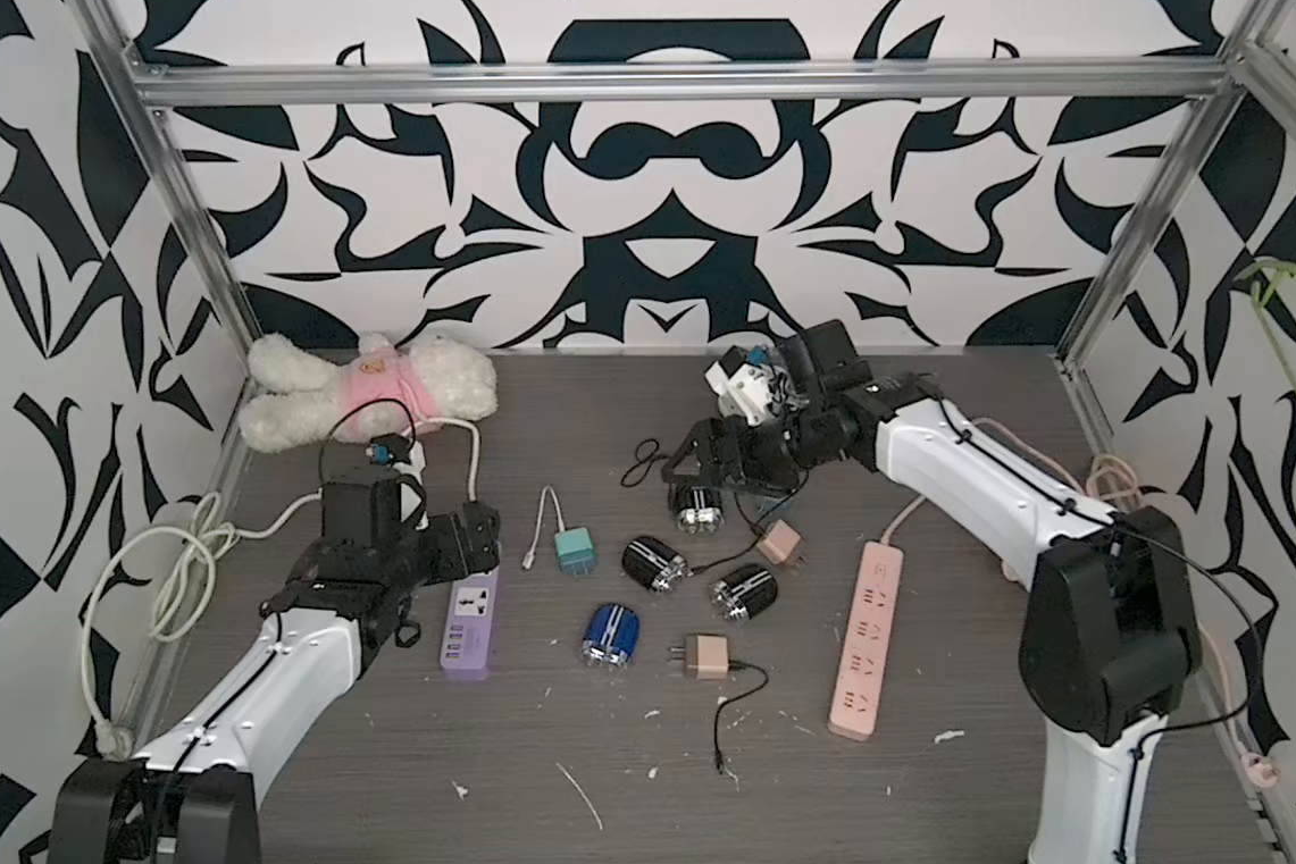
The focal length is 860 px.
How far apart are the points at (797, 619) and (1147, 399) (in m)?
0.57
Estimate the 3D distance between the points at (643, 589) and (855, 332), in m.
0.53
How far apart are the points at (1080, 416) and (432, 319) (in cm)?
91.9
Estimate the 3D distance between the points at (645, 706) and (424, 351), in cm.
50.8
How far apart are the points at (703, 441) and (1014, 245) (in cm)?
60.2
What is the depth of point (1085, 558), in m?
0.52
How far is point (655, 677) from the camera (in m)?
0.93
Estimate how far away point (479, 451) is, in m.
1.10
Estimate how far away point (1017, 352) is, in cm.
126.7
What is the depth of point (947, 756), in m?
0.88
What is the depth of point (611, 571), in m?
1.00
